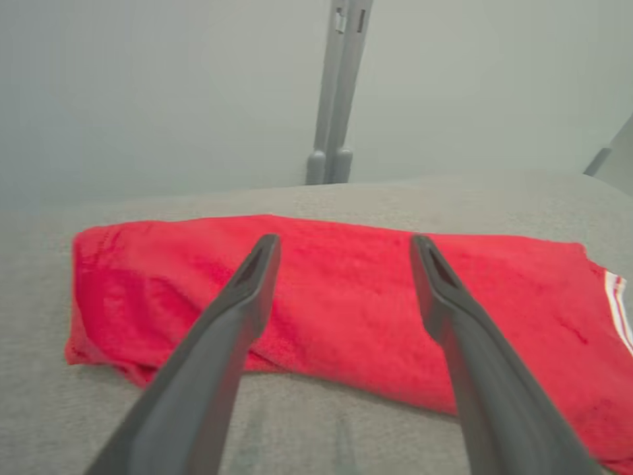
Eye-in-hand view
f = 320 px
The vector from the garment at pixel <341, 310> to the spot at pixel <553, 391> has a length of 146 millimetres.
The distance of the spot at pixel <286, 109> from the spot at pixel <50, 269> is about 455 millimetres.
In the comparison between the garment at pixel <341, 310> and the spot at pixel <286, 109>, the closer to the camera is the garment at pixel <341, 310>.
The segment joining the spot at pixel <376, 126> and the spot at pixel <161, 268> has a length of 580 millimetres.
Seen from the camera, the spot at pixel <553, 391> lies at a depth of 197 millimetres.
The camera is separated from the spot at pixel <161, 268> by 216 millimetres.
